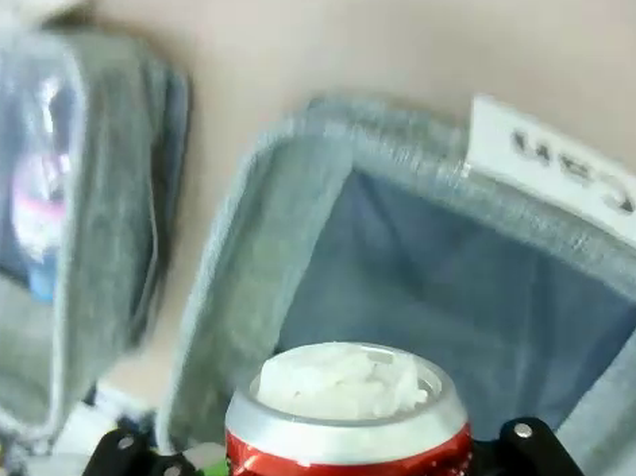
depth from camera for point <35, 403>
9.8 in

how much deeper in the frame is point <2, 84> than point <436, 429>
7.2 in

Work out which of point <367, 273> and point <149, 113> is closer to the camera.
point <149, 113>

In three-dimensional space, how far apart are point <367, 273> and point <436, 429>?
7.2 in

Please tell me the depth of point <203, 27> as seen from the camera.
9.8 in

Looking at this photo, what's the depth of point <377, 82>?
9.5 in

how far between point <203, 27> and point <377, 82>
3.9 in

